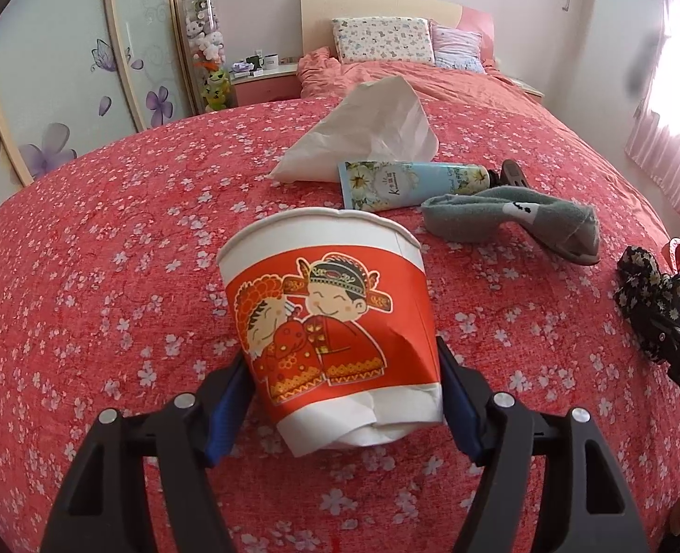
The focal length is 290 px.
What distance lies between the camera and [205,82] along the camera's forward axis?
148.0 cm

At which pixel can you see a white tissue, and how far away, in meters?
[371,132], 0.174 meters

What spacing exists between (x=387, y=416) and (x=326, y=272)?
4.9cm

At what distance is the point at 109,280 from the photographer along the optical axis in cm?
14.8

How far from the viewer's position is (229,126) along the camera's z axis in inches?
10.94

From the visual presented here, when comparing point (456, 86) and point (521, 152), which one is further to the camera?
point (456, 86)

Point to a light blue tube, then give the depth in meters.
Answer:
(408,184), 0.174 meters

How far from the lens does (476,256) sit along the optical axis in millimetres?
156

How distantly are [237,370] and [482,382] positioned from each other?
83 millimetres

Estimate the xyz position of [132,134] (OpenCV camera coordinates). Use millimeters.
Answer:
(-1034, -699, 1022)

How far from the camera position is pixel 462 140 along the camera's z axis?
0.824 feet

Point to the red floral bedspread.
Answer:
[89, 296]

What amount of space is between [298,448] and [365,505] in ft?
0.134

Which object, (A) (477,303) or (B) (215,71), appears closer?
(A) (477,303)

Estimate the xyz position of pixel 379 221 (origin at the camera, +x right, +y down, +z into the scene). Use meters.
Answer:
(0.015, -0.021, 0.111)

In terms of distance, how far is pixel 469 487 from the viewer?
84 millimetres

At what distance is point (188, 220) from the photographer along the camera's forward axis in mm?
179

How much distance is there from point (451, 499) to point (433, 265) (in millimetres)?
118

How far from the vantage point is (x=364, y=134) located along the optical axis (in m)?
0.174

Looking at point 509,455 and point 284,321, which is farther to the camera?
point 284,321

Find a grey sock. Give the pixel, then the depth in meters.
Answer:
(516, 217), 0.131 meters
